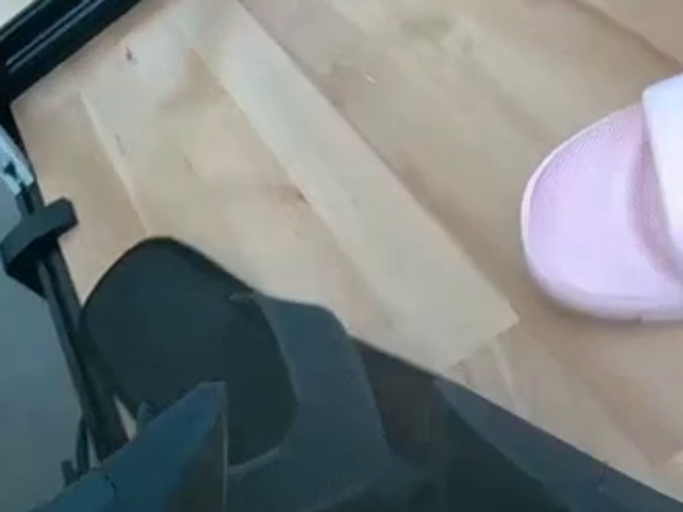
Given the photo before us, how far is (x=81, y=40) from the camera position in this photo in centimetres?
54.4

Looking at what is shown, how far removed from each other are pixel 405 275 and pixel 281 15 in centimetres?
23.5

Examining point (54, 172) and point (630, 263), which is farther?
point (54, 172)

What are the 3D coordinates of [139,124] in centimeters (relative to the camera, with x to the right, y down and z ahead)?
(-14.4, -9.3, 46.8)

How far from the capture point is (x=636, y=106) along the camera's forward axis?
315 mm

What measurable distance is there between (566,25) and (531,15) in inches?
0.88

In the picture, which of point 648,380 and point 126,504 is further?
point 648,380

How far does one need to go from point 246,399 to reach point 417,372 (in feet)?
0.253

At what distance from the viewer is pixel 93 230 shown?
1.413ft

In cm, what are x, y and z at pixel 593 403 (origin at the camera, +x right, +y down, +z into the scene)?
(9.9, 5.9, 27.5)

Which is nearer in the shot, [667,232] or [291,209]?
[667,232]

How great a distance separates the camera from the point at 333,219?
1.197 feet

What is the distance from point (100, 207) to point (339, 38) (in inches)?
7.56

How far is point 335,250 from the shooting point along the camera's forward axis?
13.97 inches

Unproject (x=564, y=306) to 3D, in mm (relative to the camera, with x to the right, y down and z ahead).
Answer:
(94, 22, 297)

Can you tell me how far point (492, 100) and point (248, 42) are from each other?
0.613 feet

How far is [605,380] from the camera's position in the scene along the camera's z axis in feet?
0.914

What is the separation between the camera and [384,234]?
13.76 inches

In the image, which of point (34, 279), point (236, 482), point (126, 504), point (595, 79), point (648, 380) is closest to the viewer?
point (126, 504)

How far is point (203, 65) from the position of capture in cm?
47.5

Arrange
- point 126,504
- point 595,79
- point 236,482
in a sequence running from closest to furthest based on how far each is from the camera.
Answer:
point 126,504
point 236,482
point 595,79

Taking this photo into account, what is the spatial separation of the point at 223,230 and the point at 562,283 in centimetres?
19.1

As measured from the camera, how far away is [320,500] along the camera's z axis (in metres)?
0.236
